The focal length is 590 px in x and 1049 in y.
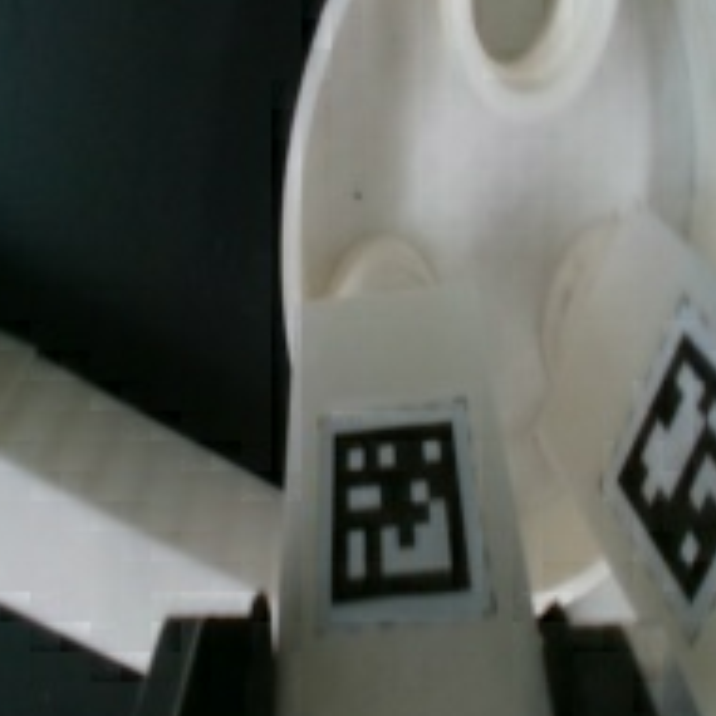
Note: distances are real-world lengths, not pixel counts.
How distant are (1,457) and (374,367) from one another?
0.088m

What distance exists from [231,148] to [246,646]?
9.2 centimetres

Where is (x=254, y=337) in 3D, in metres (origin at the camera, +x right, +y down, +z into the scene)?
(-0.027, -0.003, 0.157)

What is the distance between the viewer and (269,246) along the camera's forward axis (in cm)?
15.3

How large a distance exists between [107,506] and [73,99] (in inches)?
2.17

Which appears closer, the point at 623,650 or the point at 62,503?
the point at 623,650

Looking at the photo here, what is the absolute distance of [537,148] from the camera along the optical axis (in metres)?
0.147

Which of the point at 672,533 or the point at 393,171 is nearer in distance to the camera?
the point at 672,533

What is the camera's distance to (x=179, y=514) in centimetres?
14.4

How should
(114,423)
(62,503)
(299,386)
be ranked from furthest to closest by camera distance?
(114,423)
(62,503)
(299,386)

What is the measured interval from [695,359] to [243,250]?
0.336ft

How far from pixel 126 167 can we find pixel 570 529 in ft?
0.399

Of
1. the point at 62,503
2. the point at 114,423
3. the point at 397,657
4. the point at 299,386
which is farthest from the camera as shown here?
the point at 114,423

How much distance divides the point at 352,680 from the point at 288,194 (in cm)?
7.0

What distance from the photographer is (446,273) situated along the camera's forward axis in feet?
0.491

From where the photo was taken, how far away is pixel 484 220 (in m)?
0.149

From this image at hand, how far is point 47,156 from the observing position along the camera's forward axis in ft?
0.476

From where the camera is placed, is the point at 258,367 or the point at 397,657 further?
the point at 258,367

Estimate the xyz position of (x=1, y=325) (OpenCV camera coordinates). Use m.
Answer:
(-0.090, -0.005, 0.153)

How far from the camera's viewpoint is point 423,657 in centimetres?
6.9

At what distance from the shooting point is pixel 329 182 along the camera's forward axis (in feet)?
0.465

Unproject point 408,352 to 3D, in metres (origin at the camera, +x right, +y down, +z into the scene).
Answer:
(0.008, 0.000, 0.091)

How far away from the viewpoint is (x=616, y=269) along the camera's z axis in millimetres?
129
